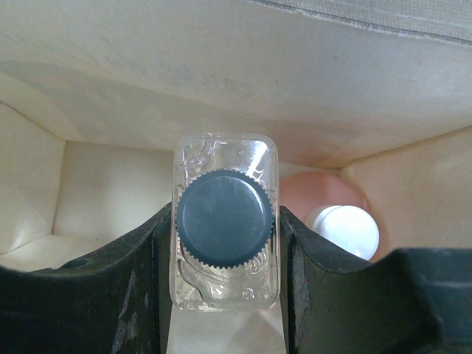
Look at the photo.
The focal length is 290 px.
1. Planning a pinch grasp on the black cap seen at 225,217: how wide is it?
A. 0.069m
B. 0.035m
B
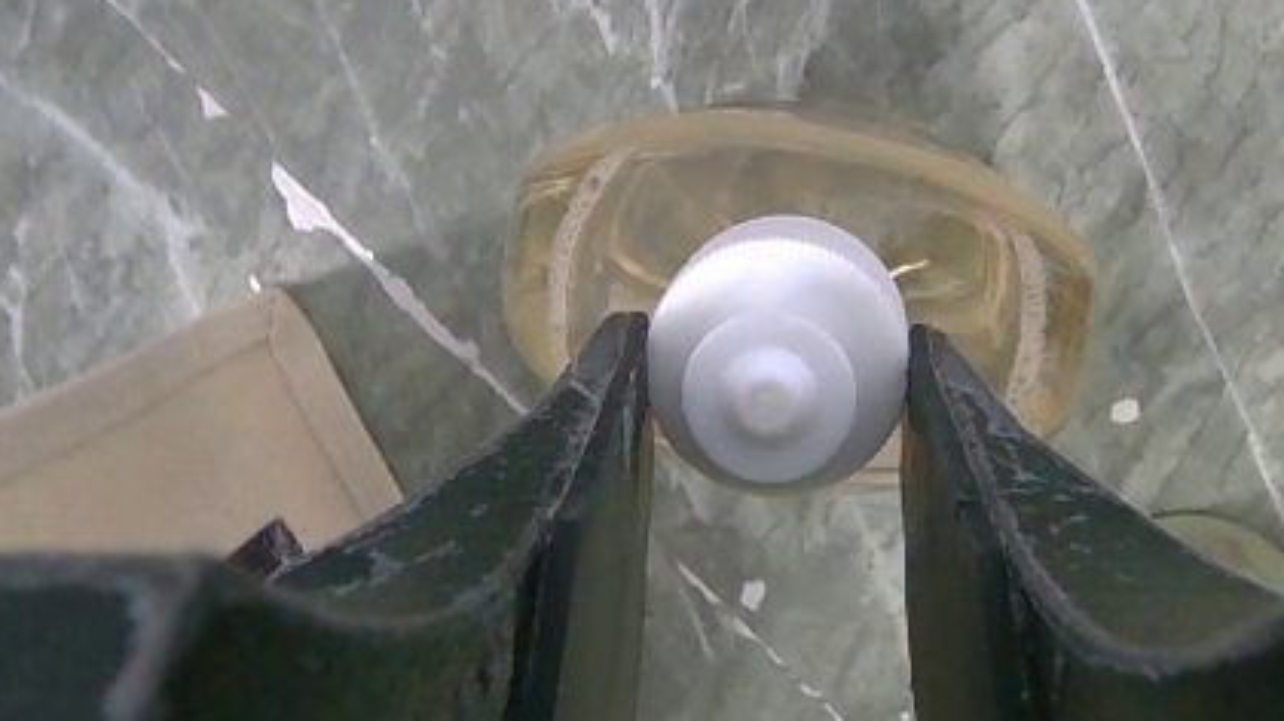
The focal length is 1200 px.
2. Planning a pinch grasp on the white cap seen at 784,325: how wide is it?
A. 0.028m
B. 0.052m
A
